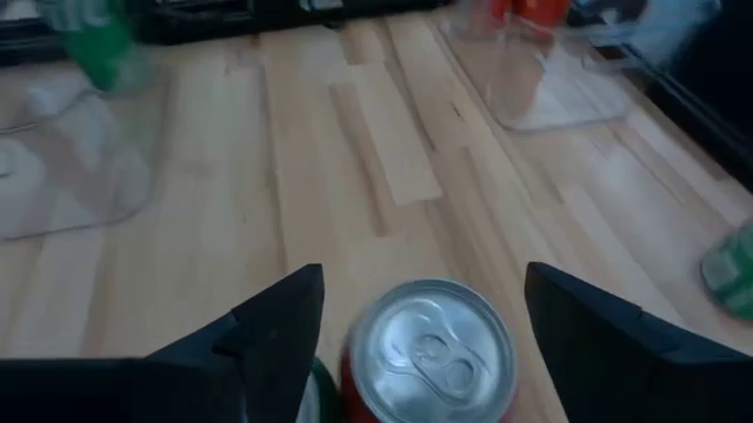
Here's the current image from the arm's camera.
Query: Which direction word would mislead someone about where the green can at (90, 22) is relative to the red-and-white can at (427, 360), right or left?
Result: Right
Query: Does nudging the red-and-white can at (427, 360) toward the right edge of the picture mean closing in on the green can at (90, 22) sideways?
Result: No
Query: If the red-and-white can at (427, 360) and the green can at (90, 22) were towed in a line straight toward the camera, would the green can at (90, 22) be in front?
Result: No
